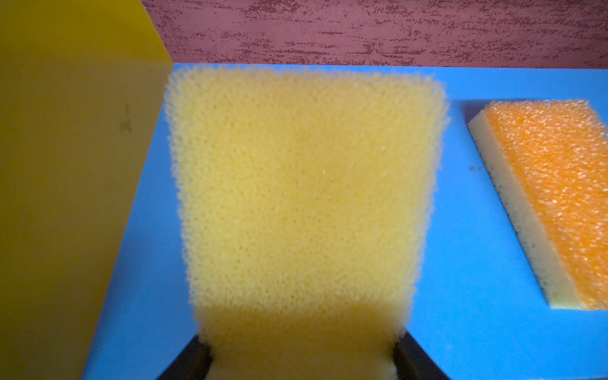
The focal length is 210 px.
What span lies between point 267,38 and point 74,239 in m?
0.340

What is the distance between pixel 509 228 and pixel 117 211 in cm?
22.7

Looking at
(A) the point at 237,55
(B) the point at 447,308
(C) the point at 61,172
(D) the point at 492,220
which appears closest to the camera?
(C) the point at 61,172

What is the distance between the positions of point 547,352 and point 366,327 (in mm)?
115

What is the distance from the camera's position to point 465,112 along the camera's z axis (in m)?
0.165

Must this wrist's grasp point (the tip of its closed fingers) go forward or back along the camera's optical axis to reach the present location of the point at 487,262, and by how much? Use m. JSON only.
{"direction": "forward", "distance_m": 0.027}

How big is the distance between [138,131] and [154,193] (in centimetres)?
3.8

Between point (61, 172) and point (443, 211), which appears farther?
point (443, 211)

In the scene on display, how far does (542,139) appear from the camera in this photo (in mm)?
131

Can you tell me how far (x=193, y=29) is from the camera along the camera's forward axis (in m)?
0.320

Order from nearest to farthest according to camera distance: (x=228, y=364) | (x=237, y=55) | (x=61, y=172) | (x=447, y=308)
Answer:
(x=228, y=364)
(x=61, y=172)
(x=447, y=308)
(x=237, y=55)

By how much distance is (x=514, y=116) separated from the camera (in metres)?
0.138

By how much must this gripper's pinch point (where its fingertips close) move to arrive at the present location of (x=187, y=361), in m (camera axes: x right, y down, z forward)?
(-0.033, -0.003, -0.031)

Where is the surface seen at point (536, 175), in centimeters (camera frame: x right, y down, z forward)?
(13.4, -0.7, 12.2)

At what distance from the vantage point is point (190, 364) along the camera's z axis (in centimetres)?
6.2

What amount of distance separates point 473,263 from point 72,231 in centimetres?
20.0

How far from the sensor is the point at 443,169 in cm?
14.4

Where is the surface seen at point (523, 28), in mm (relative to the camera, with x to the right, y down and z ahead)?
(330, -222, 318)

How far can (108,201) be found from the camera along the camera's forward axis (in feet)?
0.364

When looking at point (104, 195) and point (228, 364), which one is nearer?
point (228, 364)

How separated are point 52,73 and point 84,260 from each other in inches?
2.94

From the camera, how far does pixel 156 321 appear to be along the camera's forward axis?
0.104m

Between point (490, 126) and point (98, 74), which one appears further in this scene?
point (490, 126)

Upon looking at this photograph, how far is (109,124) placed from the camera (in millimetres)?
112

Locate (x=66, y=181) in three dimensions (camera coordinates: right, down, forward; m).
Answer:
(-0.100, -0.003, 0.091)

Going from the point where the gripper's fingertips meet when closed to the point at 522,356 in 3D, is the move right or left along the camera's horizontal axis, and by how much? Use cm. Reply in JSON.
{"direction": "right", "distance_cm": 10.8}

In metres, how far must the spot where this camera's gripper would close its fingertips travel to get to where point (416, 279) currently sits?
0.065
